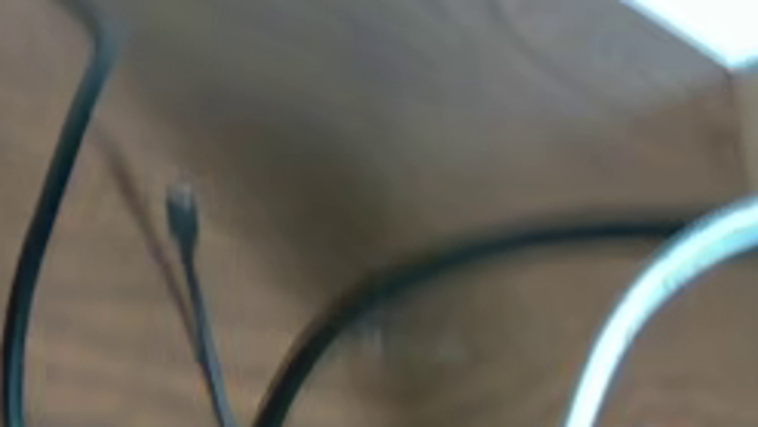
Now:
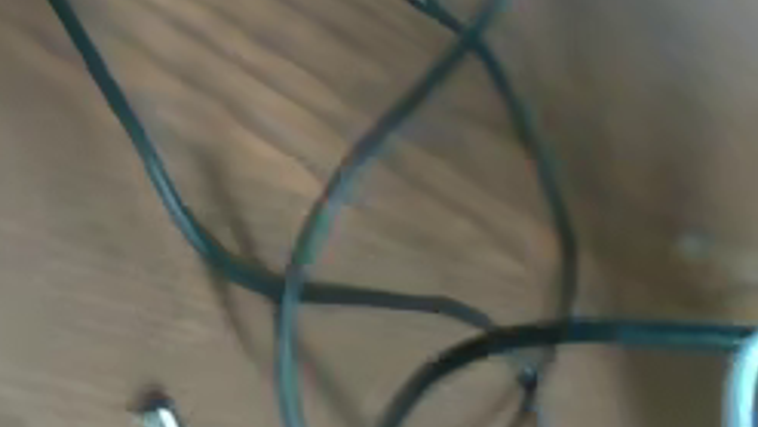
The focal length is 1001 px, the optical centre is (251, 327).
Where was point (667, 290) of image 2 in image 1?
[365, 394]
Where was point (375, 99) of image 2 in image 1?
out of view
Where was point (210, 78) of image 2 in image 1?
out of view
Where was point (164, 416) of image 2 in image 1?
out of view
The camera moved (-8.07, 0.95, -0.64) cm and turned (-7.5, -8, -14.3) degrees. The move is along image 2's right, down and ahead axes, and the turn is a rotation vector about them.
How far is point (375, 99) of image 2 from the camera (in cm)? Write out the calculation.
In image 1: out of view, so can't triangulate
Depth by eye: about 35.9 cm
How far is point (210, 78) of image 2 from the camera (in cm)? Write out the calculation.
In image 1: out of view, so can't triangulate
Depth by eye: about 31.8 cm
